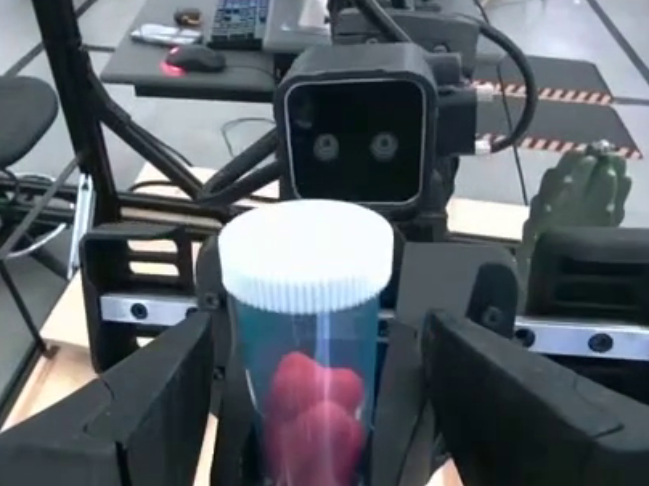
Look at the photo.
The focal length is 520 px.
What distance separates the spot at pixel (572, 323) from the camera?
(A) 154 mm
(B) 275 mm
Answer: A
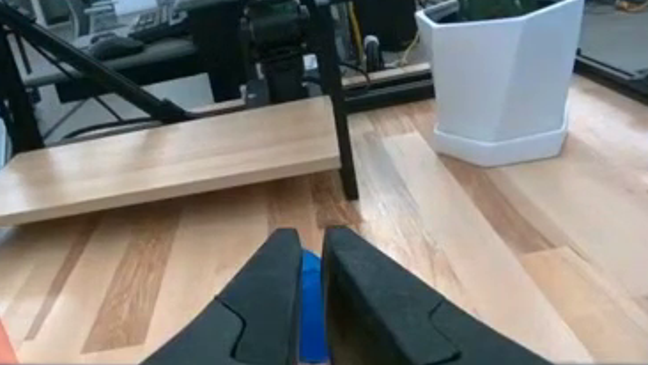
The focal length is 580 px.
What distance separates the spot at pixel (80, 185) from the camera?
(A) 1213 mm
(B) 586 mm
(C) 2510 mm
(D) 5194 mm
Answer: B
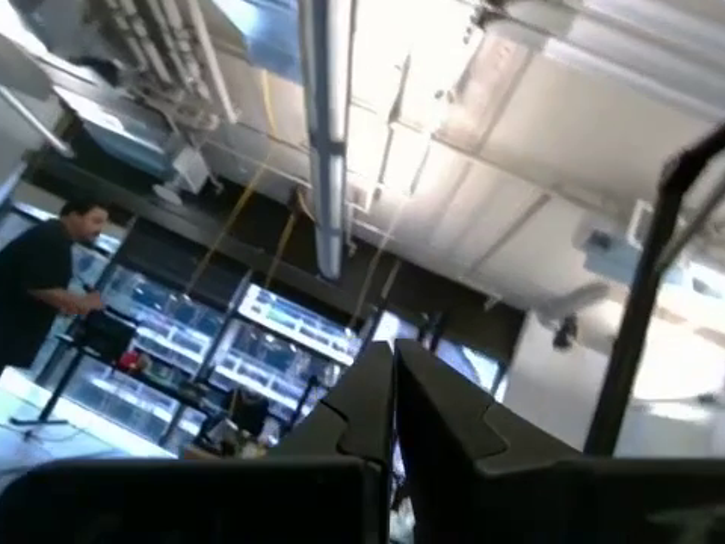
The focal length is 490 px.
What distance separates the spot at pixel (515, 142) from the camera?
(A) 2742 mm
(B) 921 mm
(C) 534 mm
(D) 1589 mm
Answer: A
